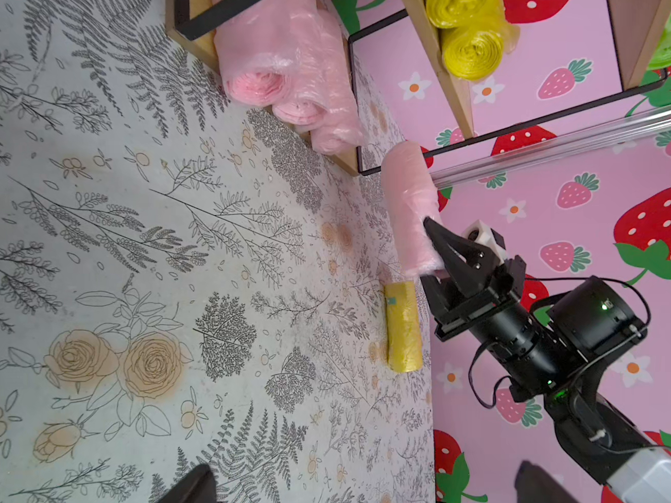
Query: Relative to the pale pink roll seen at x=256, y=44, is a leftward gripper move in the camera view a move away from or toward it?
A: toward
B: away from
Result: A: toward
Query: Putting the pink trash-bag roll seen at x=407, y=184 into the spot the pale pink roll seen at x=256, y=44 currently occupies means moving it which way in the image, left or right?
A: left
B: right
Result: A: left
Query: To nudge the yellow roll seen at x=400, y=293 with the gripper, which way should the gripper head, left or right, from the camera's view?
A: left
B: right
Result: B: right
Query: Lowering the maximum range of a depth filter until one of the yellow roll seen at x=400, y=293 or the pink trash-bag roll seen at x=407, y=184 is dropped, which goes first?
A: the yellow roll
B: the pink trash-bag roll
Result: A: the yellow roll
